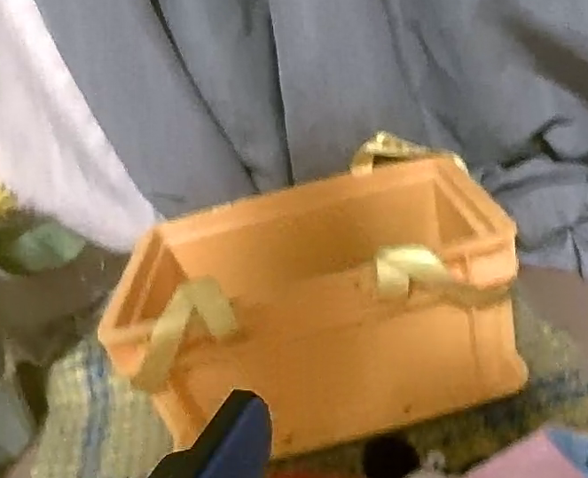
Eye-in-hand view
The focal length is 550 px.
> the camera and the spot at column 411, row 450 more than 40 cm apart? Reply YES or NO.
NO
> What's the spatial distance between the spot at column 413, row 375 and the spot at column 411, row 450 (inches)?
3.0 in
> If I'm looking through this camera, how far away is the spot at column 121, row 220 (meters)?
0.612 m
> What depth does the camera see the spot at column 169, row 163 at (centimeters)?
53.4 cm
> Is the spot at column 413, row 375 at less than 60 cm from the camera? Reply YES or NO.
YES
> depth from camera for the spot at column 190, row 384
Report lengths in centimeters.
37.5 cm
